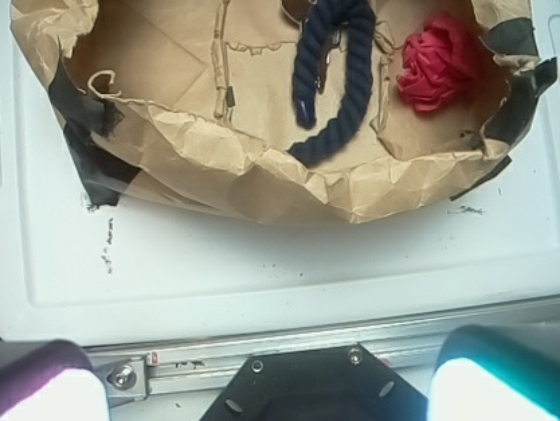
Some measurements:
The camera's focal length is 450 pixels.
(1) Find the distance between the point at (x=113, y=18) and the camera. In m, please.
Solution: about 0.293 metres
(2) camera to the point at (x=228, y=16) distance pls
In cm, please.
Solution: about 30.2 centimetres
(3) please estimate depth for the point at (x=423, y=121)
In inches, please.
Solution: about 11.5 inches
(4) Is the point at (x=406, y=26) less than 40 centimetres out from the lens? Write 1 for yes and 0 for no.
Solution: 1
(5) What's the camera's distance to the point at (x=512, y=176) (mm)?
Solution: about 324 millimetres
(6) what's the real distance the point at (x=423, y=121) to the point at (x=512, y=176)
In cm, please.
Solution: about 8.8 centimetres
